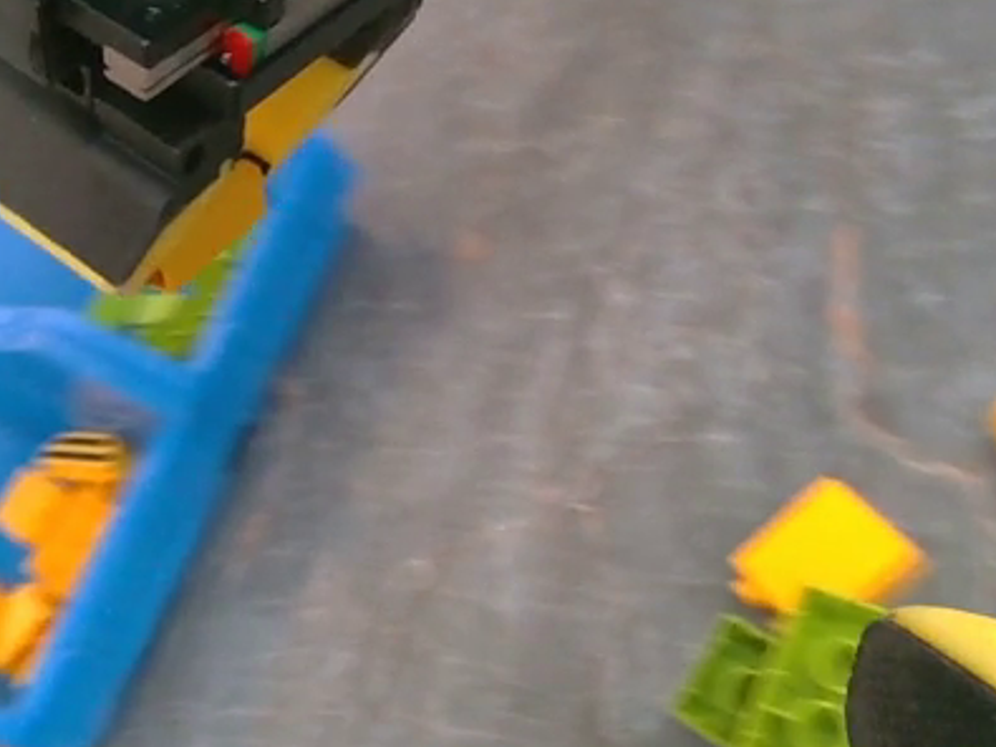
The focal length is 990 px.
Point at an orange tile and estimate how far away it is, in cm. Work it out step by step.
Pixel: (823, 546)
Edge pixels: (776, 614), (878, 512)
Apparent span = sqrt((878 - 776)^2 + (614 - 512)^2) = 144 px
Physical span: about 4.0 cm
Depth = focal length * physical span / apparent span = 990 * 4.0 / 144 = 27.5 cm
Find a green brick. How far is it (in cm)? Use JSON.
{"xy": [777, 735], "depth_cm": 23.5}
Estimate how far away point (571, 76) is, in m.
0.496
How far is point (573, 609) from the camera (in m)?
0.331
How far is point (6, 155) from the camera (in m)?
0.202
